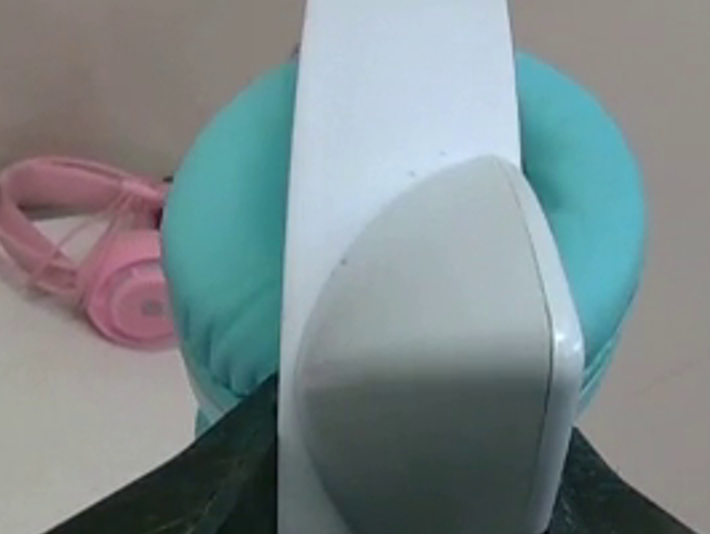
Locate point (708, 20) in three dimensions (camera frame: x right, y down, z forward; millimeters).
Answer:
(274, -191, 792)

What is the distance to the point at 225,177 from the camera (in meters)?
0.150

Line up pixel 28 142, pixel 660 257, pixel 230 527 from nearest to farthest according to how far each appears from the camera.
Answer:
pixel 230 527, pixel 660 257, pixel 28 142

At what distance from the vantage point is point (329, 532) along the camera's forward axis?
117 millimetres

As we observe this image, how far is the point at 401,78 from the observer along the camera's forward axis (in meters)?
0.129

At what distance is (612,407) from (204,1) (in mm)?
503

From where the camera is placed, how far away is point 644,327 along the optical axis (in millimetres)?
866

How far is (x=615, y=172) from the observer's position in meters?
0.151

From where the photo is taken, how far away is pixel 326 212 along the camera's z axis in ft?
0.394

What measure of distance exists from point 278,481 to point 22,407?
75.1 cm

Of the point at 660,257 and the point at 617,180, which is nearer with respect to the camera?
the point at 617,180

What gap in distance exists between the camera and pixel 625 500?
0.324ft

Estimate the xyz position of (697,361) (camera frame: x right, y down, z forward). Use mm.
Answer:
(282, 78, 839)

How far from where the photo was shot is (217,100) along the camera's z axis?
42.02 inches

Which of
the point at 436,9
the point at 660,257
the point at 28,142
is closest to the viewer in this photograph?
the point at 436,9

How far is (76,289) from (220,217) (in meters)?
0.767

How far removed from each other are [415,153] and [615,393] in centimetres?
81.0

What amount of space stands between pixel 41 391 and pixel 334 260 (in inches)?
30.39

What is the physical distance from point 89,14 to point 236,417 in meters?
0.793

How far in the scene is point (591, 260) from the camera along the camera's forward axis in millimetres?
146

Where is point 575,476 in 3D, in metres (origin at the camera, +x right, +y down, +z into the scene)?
(0.023, 0.022, 0.107)

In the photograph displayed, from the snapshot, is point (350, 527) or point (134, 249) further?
point (134, 249)

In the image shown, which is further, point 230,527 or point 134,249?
point 134,249
